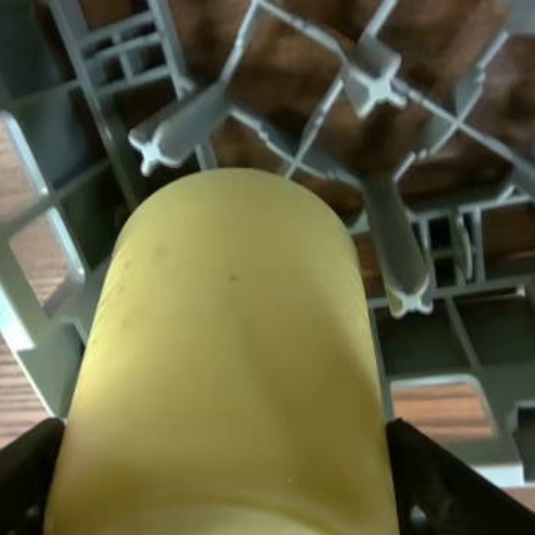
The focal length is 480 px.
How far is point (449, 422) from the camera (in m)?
0.249
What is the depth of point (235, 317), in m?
0.082
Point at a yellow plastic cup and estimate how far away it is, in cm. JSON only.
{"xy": [223, 439], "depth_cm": 6.8}
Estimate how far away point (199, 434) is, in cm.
6.9
